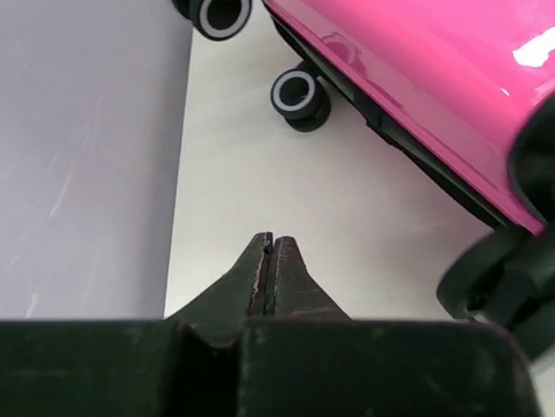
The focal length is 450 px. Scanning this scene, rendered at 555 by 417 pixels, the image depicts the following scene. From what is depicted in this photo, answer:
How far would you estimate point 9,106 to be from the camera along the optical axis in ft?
1.360

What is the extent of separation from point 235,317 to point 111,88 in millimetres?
511

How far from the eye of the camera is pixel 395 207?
1.390 feet

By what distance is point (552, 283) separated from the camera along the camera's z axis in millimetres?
174

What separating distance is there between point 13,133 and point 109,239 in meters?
0.145

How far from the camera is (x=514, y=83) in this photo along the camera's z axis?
188 mm

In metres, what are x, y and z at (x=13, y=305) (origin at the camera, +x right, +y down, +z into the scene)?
(-0.227, 0.083, 0.397)

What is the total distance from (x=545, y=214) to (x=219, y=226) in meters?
0.369

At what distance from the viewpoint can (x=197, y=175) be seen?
0.555 m

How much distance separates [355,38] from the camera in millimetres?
247

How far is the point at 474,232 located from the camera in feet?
1.255

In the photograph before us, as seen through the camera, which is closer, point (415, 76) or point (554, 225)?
point (554, 225)

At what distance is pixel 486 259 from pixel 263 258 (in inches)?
4.98

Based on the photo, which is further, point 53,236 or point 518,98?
point 53,236

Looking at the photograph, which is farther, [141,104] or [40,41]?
[141,104]

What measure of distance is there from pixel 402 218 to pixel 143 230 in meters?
0.306

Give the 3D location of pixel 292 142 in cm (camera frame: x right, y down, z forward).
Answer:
(1.7, -7.3, 50.4)

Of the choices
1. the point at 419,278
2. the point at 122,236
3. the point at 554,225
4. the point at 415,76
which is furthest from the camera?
the point at 122,236

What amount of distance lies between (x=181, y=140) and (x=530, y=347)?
53.6 cm

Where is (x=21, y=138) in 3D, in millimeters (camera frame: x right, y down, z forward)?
(-237, -65, 422)

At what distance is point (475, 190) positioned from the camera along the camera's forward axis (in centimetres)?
24.5

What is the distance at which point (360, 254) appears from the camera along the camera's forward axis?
42.5cm

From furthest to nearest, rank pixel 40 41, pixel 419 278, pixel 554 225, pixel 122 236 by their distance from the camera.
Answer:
pixel 122 236 → pixel 40 41 → pixel 419 278 → pixel 554 225
